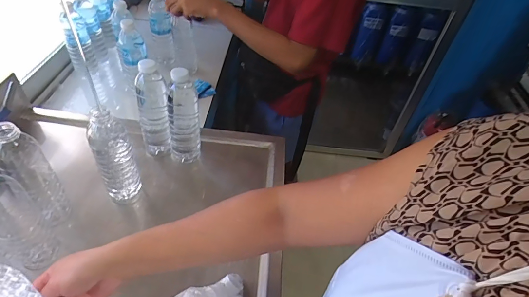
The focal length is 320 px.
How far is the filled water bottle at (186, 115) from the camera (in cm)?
64.2
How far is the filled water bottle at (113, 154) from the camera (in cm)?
55.9
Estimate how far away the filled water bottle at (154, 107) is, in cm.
64.5
